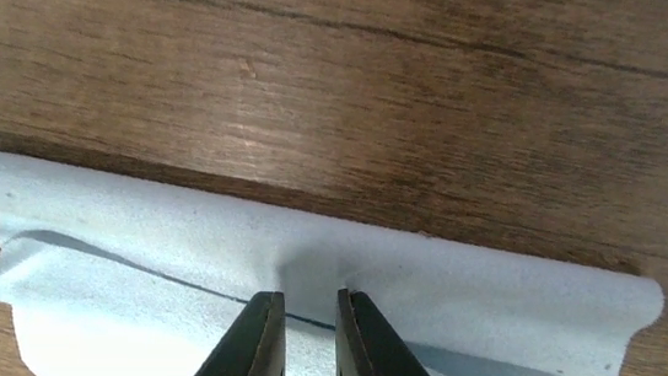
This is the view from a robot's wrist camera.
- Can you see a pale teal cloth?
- Yes
